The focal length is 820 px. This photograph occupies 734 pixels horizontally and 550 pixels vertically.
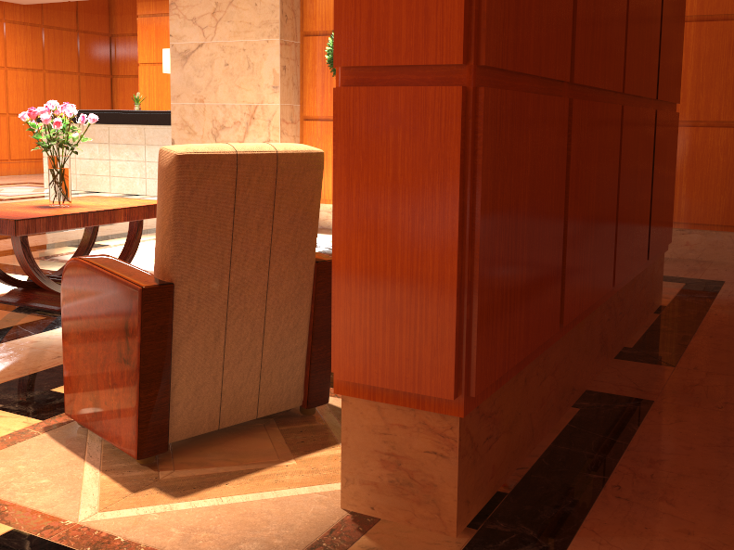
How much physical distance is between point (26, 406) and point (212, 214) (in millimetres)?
1180

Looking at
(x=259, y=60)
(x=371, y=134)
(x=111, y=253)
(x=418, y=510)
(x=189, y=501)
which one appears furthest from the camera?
(x=259, y=60)

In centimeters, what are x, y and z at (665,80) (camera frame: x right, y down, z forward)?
(153, -99, 410)

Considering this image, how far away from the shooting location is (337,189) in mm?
2069

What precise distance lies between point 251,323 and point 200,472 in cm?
47

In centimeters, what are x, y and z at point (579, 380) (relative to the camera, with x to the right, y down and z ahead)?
(81, 40, 314)

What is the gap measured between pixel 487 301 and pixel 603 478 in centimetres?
78

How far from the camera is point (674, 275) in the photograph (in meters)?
5.76

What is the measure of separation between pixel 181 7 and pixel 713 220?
533cm

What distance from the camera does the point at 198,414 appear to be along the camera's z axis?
8.53 feet

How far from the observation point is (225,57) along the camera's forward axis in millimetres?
7883

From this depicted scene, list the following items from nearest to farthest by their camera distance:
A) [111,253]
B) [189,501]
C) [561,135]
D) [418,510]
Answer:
[418,510], [189,501], [561,135], [111,253]

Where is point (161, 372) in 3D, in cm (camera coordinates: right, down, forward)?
(-60, 28, 245)

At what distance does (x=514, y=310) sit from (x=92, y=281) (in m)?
1.29

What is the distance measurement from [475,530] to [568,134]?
49.3 inches

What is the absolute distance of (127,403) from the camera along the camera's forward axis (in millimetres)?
2472

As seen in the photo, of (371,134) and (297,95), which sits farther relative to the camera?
(297,95)

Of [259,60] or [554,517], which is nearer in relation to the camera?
[554,517]

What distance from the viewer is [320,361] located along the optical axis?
2.88 m

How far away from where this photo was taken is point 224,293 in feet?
8.31

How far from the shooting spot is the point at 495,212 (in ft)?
6.66

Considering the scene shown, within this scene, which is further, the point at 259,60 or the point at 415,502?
the point at 259,60

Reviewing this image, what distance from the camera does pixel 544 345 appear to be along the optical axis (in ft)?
8.55
